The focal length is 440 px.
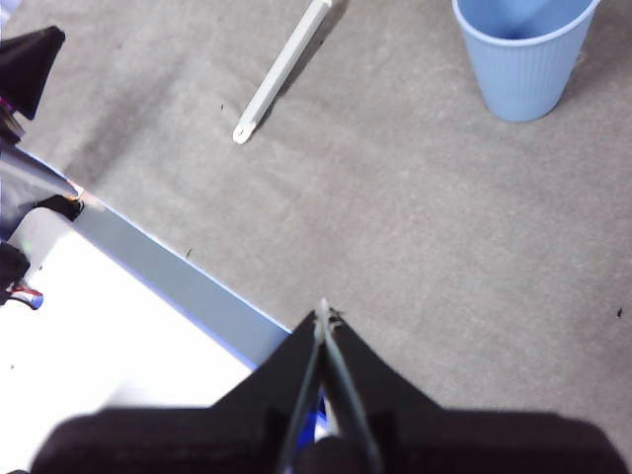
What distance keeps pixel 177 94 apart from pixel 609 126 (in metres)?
0.40

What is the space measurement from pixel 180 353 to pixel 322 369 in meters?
0.31

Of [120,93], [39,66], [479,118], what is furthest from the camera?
[120,93]

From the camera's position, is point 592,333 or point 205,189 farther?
point 205,189

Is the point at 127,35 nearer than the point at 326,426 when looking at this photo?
No

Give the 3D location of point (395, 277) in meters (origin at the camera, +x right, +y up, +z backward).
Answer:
(0.055, -0.033, -0.341)

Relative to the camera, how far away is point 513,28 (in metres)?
0.32

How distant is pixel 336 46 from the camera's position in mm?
427

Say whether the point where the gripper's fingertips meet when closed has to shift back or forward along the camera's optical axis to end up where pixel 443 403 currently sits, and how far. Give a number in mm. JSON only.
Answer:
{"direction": "forward", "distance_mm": 170}

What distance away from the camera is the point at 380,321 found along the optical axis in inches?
13.17

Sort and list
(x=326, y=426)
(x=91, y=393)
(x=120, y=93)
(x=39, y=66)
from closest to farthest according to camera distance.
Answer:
(x=326, y=426)
(x=39, y=66)
(x=91, y=393)
(x=120, y=93)

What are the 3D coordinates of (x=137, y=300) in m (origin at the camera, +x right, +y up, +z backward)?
(-0.174, -0.061, -0.419)

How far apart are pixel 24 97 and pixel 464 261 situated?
38.7 cm

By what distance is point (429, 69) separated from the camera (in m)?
0.39

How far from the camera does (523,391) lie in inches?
11.39

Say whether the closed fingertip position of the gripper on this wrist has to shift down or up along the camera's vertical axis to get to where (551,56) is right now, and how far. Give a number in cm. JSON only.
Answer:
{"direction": "up", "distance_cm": 13.0}

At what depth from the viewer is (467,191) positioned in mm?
342

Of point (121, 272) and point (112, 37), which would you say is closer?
point (121, 272)

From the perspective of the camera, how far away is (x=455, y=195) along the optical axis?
0.34 metres

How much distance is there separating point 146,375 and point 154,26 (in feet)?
1.31

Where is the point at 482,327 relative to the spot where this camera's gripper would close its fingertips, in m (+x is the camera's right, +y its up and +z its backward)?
(0.110, -0.038, -0.175)

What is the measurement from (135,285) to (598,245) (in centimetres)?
38.6

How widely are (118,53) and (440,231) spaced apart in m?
0.45

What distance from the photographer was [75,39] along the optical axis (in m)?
0.58

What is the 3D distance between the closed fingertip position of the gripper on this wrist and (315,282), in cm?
22.9

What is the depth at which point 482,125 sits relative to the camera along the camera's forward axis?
1.157 ft

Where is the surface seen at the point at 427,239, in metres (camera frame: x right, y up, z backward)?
(0.079, -0.003, -0.341)
